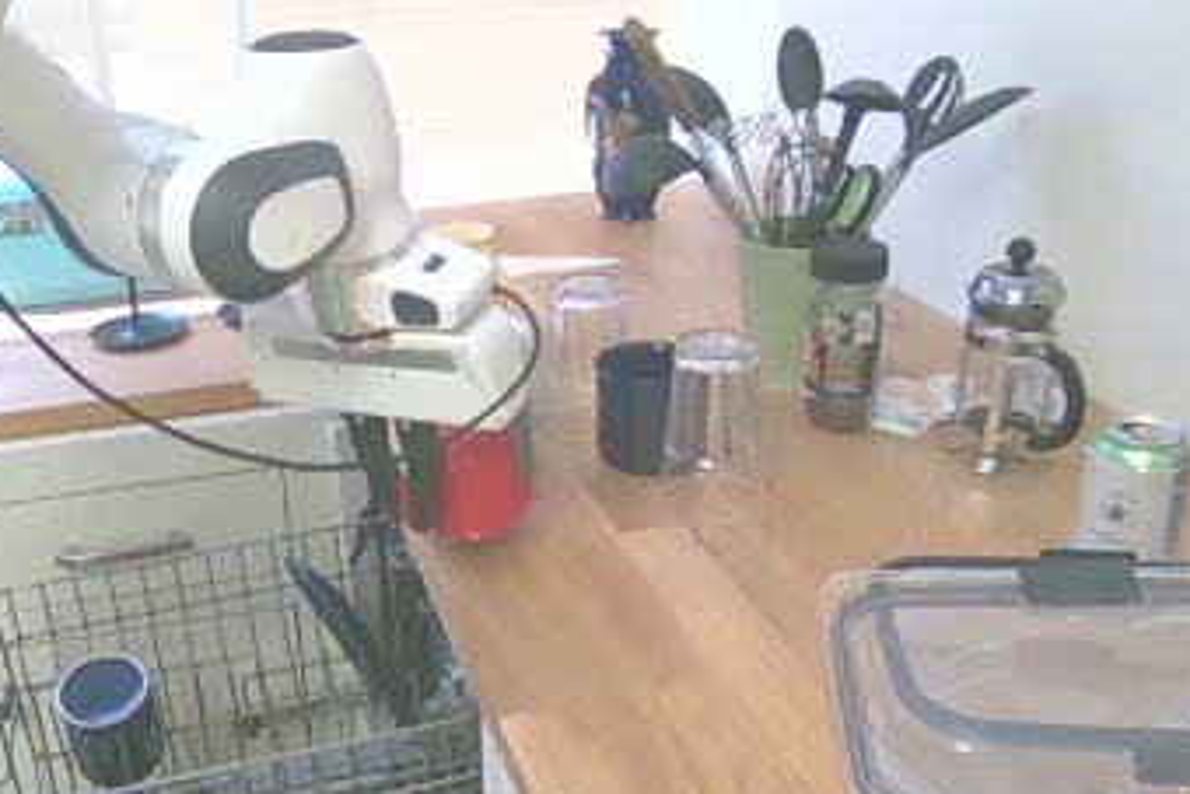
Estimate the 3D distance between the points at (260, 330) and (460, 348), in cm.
15.5
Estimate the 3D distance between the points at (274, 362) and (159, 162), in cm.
20.5
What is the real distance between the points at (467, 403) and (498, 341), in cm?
4.9
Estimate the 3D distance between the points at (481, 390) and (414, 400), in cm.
5.3
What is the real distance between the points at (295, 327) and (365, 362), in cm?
5.4
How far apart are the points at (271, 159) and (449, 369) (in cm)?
18.9
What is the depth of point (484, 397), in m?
0.87
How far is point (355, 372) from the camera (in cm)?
90.9
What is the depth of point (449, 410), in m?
0.89
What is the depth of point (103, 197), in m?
0.80
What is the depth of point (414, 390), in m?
0.89
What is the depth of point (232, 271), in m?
0.76
